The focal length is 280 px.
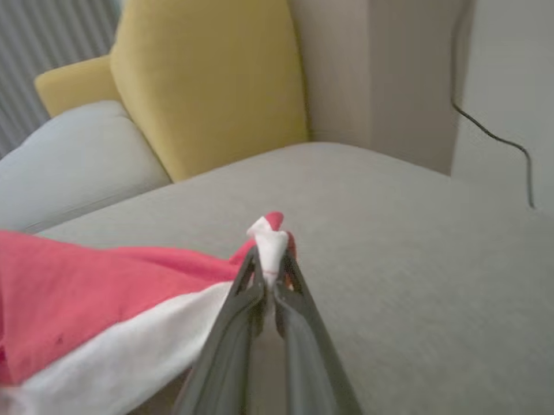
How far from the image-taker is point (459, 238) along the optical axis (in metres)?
0.220

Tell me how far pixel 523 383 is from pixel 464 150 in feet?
1.835

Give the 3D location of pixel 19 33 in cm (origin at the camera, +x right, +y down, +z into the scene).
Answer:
(-243.1, -165.9, 260.7)

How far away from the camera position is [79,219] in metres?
0.378

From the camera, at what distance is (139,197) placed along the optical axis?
0.406 meters

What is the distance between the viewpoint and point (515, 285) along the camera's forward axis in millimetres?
177

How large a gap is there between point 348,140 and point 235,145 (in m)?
0.218

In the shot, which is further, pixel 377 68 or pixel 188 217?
pixel 377 68

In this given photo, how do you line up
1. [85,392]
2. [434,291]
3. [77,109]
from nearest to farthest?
[85,392]
[434,291]
[77,109]

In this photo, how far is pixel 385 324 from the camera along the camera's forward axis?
0.166 meters

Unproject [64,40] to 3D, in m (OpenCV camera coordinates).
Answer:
(-2.105, -1.665, 2.802)

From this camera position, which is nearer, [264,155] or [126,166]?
[264,155]

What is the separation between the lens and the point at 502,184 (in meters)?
0.538

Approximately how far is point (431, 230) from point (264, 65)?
438 millimetres

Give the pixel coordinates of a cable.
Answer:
(497, 138)

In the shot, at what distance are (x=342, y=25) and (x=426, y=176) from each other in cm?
31.2

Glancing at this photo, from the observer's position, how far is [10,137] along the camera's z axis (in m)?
2.826

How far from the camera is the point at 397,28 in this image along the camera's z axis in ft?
1.487
